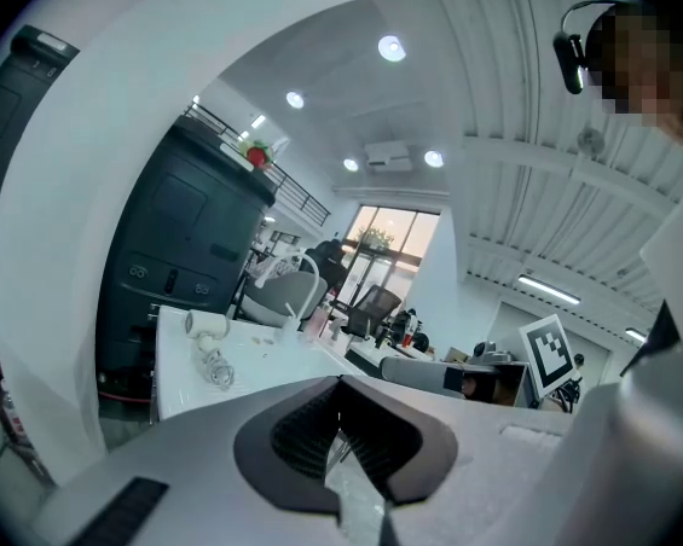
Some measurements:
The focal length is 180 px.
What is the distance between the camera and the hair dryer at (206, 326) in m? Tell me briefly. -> Its depth is about 0.42 m.
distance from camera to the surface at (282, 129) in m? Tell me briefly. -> Looks like 5.26 m.
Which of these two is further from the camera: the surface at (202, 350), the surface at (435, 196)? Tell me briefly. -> The surface at (435, 196) is further.
